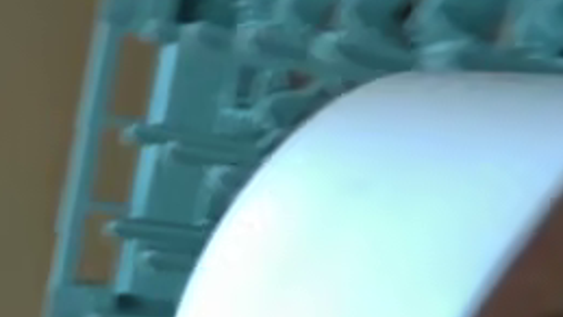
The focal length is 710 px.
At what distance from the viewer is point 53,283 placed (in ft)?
1.342

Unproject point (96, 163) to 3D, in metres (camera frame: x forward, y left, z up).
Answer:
(0.406, 0.109, -0.003)

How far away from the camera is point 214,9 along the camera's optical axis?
1.383 ft

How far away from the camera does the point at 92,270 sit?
419 mm

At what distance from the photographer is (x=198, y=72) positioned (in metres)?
0.419

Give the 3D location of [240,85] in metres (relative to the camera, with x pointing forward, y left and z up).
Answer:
(0.430, 0.026, 0.043)

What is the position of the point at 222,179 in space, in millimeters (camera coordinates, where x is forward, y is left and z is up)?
(425, 36, -13)

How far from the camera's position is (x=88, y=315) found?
420 millimetres

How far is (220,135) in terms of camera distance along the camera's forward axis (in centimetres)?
40.8

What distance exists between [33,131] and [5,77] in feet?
0.137

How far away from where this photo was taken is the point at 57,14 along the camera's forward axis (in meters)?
0.479

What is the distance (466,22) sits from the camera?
0.891 feet

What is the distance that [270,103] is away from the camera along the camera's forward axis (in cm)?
36.3
